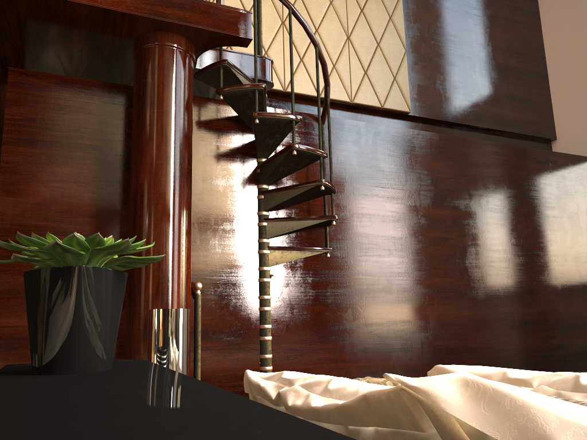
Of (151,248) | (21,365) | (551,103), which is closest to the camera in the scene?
(21,365)

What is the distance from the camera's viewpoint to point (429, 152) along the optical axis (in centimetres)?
372

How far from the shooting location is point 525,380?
0.85m

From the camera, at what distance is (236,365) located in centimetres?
284

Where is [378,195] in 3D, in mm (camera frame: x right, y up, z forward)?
(579, 166, 3456)

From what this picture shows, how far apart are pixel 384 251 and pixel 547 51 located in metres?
3.52

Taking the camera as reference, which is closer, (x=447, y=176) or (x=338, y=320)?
(x=338, y=320)

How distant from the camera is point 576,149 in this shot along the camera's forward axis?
5.03 meters

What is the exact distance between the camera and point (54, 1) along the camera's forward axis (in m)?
2.35

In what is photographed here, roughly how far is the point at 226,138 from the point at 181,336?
6.78 feet

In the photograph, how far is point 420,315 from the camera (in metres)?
3.41

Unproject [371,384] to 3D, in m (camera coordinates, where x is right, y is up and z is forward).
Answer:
(0.09, -0.19, 0.60)

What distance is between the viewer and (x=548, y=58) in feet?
17.7

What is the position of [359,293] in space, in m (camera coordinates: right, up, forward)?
(0.42, -0.47, 3.25)

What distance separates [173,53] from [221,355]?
64.4 inches

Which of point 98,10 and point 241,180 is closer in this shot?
point 98,10

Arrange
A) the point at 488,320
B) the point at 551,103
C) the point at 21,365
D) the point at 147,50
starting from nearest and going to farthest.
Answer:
the point at 21,365
the point at 147,50
the point at 488,320
the point at 551,103

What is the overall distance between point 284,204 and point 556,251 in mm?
2423

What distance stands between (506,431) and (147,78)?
2.56 metres

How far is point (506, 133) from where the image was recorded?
5004mm

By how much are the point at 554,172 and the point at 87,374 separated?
4.35 m

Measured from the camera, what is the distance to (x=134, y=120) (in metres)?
2.58
